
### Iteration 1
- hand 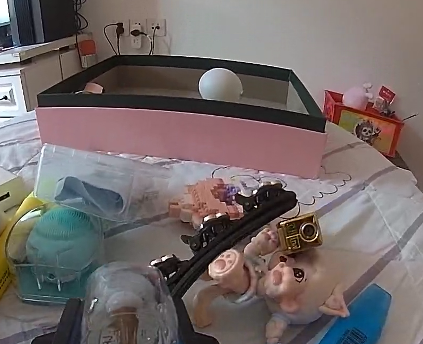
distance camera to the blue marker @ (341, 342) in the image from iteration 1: 13 centimeters
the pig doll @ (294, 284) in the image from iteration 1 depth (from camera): 14 centimeters

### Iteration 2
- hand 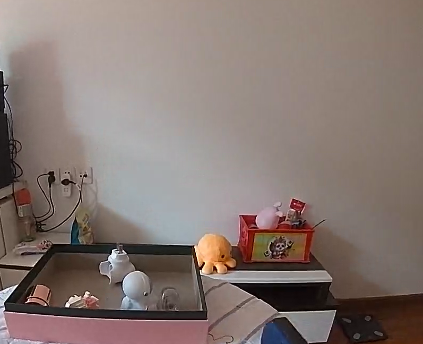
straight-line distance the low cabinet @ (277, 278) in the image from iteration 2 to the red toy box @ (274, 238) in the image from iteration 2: 20 centimeters
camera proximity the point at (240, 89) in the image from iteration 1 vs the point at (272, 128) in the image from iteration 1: the point at (272, 128) in the image from iteration 1

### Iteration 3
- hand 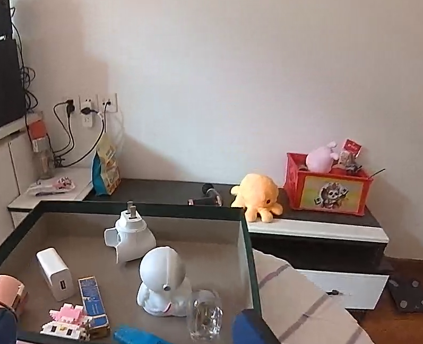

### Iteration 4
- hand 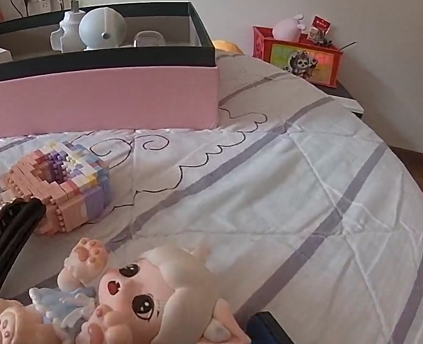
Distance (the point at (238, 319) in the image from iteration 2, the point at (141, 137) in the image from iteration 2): 121 centimeters
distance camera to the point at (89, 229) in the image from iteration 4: 14 centimeters

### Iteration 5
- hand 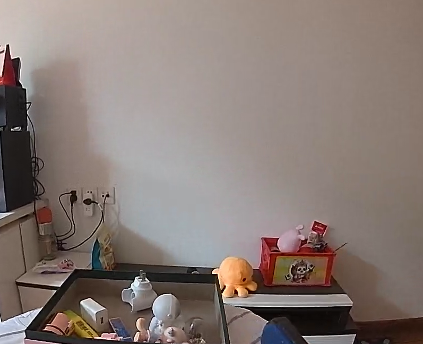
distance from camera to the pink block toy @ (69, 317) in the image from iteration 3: 26 centimeters
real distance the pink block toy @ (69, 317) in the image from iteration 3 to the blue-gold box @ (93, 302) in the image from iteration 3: 4 centimeters
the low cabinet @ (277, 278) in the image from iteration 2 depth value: 130 centimeters
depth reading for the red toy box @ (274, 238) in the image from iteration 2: 144 centimeters
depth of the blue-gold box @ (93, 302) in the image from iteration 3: 29 centimeters
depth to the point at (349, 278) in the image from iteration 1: 19 centimeters
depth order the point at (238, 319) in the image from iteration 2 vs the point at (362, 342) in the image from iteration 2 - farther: the point at (362, 342) in the image from iteration 2
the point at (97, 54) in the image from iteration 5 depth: 151 centimeters
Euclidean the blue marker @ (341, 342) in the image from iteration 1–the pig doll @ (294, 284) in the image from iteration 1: 4 centimeters
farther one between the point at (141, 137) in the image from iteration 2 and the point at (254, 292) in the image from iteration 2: the point at (141, 137) in the image from iteration 2
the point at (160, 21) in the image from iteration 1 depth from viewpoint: 137 centimeters
